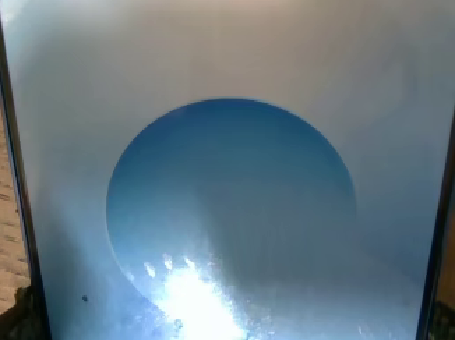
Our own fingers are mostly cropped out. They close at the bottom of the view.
Estimate the straight-line distance from the gripper tips to the phone at (x=236, y=55). Answer in mm. about 58 millimetres
